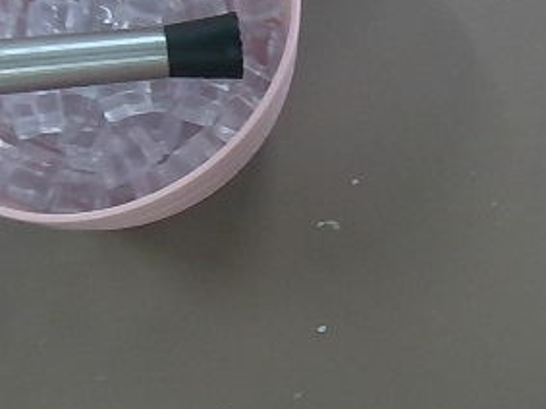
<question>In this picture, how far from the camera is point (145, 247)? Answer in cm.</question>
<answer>48.3</answer>
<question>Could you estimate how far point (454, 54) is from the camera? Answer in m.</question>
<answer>0.489</answer>
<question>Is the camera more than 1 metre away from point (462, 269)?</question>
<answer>no</answer>
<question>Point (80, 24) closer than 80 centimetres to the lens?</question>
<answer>yes</answer>
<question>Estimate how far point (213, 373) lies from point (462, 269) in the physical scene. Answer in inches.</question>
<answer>5.4</answer>
